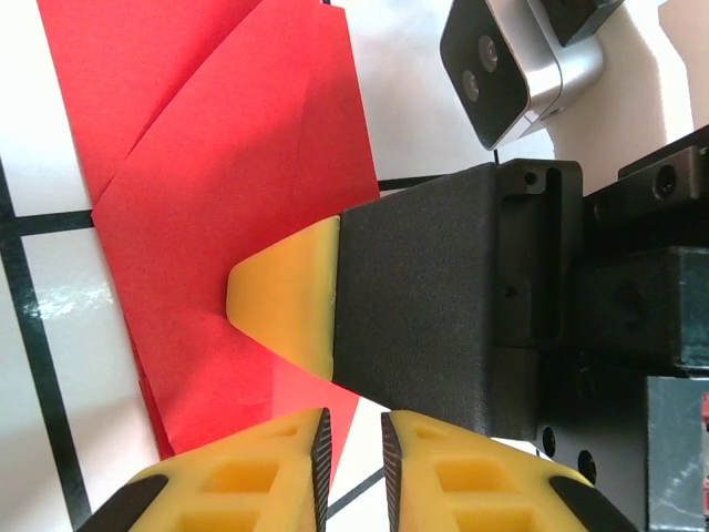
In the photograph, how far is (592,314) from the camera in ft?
0.290

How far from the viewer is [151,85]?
10.8 centimetres

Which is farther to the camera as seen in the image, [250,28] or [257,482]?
[250,28]

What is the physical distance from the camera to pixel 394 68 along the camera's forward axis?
0.170m

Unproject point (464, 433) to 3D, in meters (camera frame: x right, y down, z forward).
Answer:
(0.020, 0.029, 0.076)

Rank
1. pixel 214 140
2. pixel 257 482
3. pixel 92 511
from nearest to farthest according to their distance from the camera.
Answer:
pixel 257 482 → pixel 92 511 → pixel 214 140

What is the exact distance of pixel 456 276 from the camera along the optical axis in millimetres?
89

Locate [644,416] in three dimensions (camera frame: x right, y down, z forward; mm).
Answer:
(45, 23, 68)

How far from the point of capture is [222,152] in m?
0.120

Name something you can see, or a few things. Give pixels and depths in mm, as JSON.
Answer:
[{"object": "paper", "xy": [222, 166], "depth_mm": 119}]

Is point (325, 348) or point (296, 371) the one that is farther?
point (296, 371)

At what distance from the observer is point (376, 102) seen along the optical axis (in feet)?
0.532

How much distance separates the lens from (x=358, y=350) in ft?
0.299

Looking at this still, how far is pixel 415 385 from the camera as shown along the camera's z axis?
89mm

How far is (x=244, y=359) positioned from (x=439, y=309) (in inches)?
2.35

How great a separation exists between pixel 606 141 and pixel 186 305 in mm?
118

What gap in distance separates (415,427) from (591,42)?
101mm
